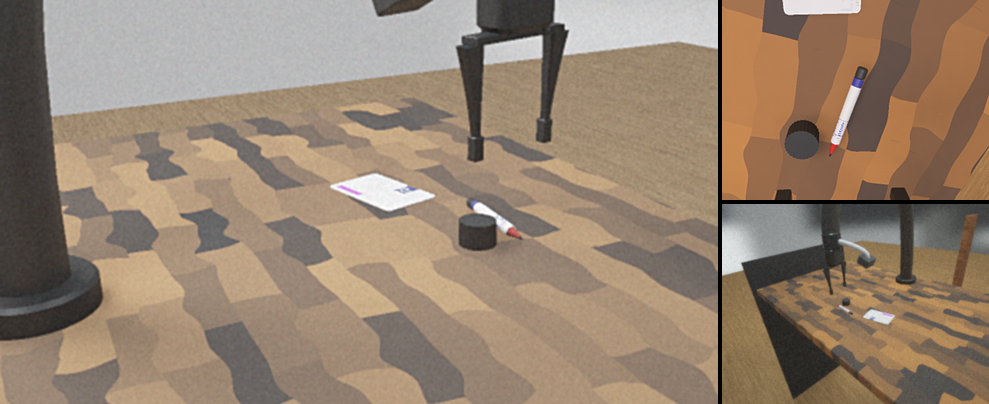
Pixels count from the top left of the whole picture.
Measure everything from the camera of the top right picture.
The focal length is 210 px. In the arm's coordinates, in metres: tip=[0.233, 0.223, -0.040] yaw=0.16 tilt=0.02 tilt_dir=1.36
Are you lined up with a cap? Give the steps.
Cap: at (802, 139)
Spot straight below the gripper: (835, 141)
Gap right in the image ≈ -0.029 m
Gap up in the image ≈ 0.009 m
Image right, in the arm's axes = (cos(yaw), sin(yaw)) = (cos(0.16), sin(0.16)) = (0.987, 0.159)
Image up, in the arm's axes = (-sin(yaw), cos(yaw)) = (-0.159, 0.987)
Move = gap right * image right + gap up * image up = -0.029 * (0.987, 0.159) + 0.009 * (-0.159, 0.987) = (-0.030, 0.004) m
Goal = tip + move = (0.233, 0.223) + (-0.030, 0.004) = (0.203, 0.227) m
Length of the move = sqrt((-0.030)^2 + 0.004^2) = 0.030 m
Lined up (within 0.02 m)? 0.030 >= 0.02, so no
